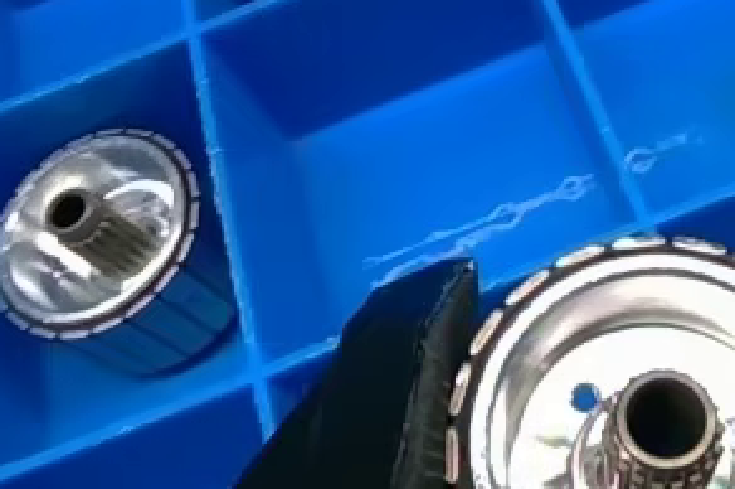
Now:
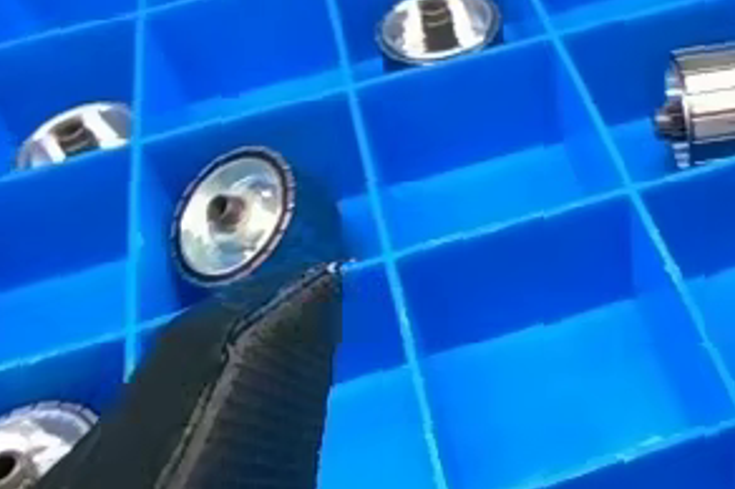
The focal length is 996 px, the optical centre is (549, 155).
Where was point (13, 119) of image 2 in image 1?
out of view
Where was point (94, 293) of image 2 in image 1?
out of view
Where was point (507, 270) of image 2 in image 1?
out of view
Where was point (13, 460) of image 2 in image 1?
[82, 200]
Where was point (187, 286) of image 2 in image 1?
out of view
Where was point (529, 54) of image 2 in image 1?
out of view
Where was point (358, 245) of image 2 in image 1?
out of view
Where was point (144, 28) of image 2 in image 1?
out of view
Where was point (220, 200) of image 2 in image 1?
out of view
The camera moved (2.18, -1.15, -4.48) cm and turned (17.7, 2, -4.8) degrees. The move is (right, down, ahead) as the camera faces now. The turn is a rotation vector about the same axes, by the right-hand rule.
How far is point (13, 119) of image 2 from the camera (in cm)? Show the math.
In image 1: out of view, so can't triangulate
Depth by eye ≈ 27.5 cm
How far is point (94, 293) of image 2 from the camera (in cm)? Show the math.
In image 1: out of view, so can't triangulate
Depth by eye ≈ 24.6 cm
